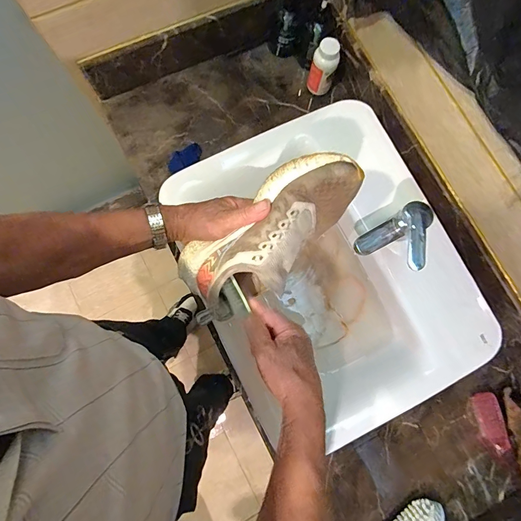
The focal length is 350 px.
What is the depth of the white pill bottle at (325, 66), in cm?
76.6
